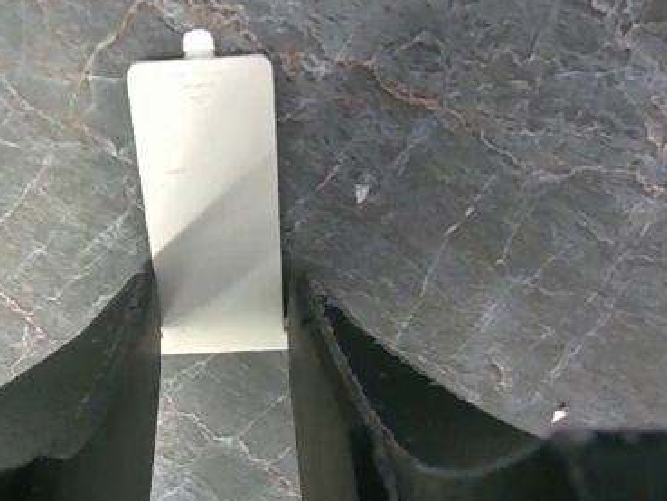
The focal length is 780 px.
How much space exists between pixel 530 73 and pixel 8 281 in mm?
103

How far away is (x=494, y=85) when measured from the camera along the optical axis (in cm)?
13.4

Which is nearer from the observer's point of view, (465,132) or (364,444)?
(364,444)

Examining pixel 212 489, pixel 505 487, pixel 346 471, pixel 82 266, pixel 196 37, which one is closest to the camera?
pixel 505 487

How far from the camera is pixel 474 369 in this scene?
0.169 metres

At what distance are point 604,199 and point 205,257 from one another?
7.4 centimetres

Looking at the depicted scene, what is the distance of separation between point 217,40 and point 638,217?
0.084m

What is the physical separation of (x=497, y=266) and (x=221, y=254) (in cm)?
5.3

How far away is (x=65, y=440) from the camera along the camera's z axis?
0.072 m

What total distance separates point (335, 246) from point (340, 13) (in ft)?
0.146

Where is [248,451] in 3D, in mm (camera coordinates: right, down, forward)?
(-19, 45, 176)

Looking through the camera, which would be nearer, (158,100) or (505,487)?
(505,487)

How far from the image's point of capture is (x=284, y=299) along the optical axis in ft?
0.505

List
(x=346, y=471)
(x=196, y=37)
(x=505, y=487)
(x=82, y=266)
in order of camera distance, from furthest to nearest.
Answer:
(x=82, y=266) → (x=196, y=37) → (x=346, y=471) → (x=505, y=487)

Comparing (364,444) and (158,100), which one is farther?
(158,100)

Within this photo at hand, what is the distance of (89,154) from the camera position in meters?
0.133

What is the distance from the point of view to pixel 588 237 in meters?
0.153

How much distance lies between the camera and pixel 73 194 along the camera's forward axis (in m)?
0.137

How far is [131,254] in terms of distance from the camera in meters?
0.145

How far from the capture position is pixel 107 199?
0.138m

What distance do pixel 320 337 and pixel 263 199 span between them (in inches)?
1.48

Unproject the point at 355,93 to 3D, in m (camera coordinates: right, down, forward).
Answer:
(0.003, -0.027, 0.132)

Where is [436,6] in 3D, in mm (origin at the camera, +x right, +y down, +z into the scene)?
(16, -39, 125)
